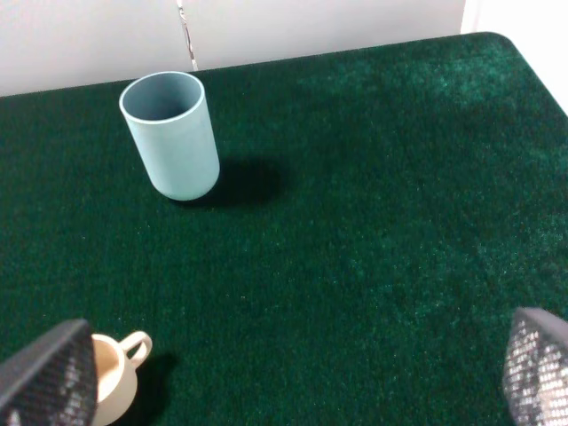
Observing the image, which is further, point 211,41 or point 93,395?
point 211,41

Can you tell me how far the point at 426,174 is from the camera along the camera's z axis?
52.6cm

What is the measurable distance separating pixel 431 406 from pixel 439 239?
0.491 feet

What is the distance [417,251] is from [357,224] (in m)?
0.059

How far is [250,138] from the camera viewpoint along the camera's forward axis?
574 mm

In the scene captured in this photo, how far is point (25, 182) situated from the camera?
552mm

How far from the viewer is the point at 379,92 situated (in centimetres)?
61.2

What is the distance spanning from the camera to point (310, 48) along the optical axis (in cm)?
74.9

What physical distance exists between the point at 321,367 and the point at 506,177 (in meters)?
0.262

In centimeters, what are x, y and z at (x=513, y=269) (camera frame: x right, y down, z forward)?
(18.8, 4.6, 45.0)

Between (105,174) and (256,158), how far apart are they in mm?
155

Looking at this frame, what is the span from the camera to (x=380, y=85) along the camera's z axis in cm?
62.1

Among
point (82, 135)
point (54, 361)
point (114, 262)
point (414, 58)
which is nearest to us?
point (54, 361)

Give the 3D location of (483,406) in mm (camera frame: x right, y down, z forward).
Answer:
(136, 133, 377)

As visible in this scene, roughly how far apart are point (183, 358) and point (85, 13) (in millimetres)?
482

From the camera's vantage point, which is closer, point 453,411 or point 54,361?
point 54,361

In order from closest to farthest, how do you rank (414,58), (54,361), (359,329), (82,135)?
(54,361) < (359,329) < (82,135) < (414,58)

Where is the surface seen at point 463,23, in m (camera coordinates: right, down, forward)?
(0.245, -0.262, 0.753)

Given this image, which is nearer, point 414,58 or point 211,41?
point 414,58

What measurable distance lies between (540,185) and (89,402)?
0.492 m

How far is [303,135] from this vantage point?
22.55 inches

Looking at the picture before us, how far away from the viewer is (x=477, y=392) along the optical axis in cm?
38.4

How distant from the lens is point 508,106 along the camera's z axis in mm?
585
